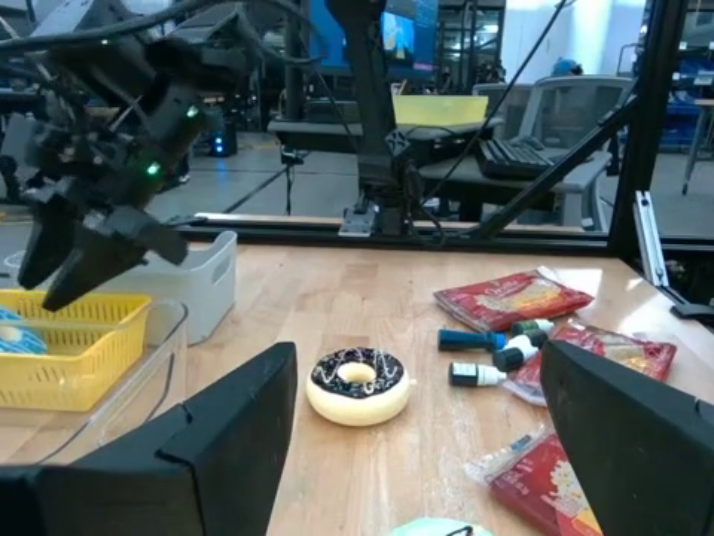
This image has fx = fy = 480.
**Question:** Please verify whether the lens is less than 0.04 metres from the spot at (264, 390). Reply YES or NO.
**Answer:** NO.

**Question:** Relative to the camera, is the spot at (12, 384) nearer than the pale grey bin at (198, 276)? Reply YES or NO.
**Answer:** YES.

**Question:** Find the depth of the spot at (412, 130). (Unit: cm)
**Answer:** The depth is 113.0 centimetres.

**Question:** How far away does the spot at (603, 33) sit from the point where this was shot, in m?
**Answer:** Somewhere near 3.944 metres.

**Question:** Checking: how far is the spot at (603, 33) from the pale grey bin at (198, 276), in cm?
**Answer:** Roughly 456.6 centimetres.

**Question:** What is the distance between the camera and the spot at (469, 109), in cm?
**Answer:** I'd estimate 126.0 centimetres.

